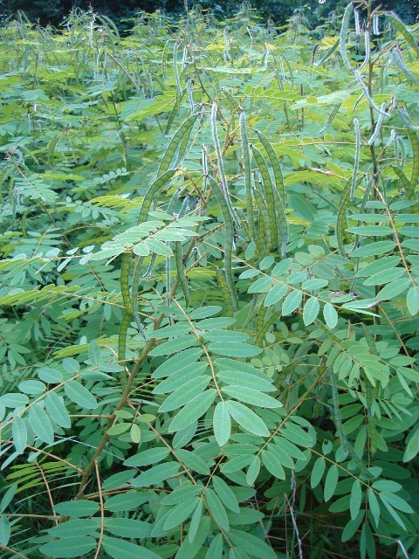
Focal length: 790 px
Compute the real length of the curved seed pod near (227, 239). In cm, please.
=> About 15.5 cm.
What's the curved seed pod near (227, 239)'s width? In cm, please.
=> About 0.8 cm.
